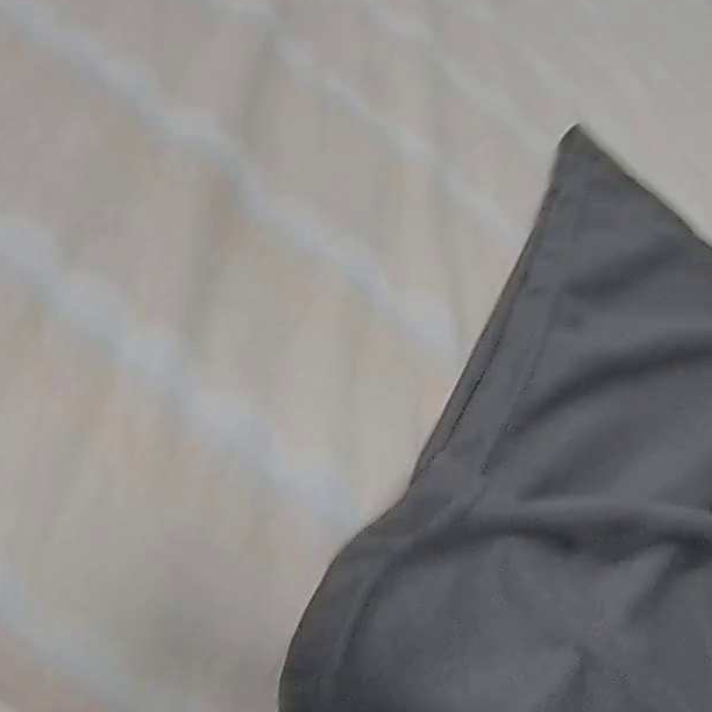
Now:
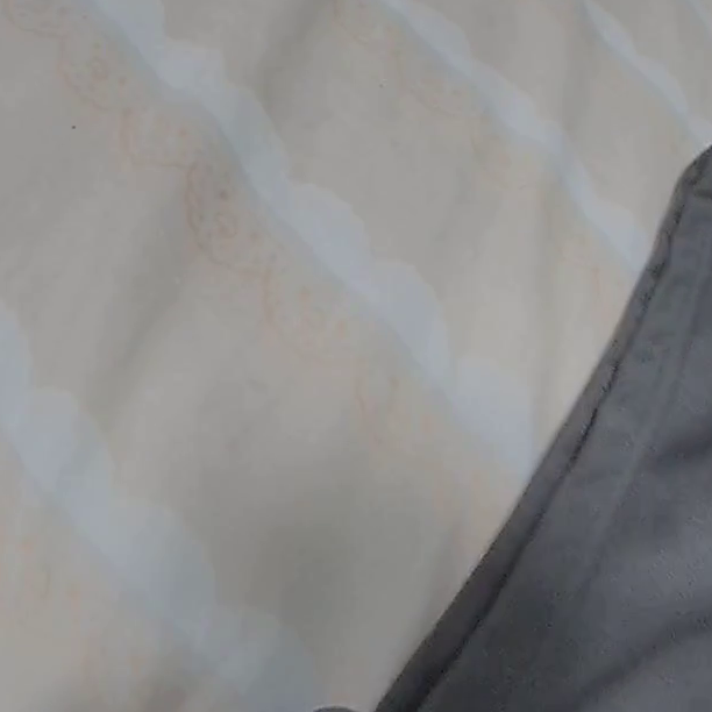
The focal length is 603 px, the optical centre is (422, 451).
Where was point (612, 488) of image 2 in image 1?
[515, 360]
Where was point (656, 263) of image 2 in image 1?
[514, 225]
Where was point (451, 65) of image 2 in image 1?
[355, 109]
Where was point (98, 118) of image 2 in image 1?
[137, 156]
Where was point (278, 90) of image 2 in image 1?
[250, 134]
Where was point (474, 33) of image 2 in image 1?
[365, 85]
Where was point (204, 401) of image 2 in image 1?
[252, 327]
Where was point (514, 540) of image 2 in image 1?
[461, 398]
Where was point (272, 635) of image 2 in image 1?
[325, 467]
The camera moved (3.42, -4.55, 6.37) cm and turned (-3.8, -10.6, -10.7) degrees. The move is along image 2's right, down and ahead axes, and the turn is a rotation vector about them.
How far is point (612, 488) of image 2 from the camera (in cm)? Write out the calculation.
In image 1: (515, 360)
Lens distortion: small
With the camera's turn undone = (515, 360) rotated by (3.8, 10.6, 10.7) degrees = (656, 344)
Disparity in y = 344 - 488 = -144 px
Pixels from centre = 344 - 451 = -107 px
Depth = (focal length * move down - pixels from centre * move ahead) / disparity = (603 * (-4.55) - (-107) * 6.37) / (-144) = (-2743.65 - (-681.59)) / (-144) = -2062.06 / (-144) = 14.3 cm
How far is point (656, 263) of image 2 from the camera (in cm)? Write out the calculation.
In image 1: (514, 225)
Lens distortion: too large to triangulate
Depth by eye: about 17.1 cm
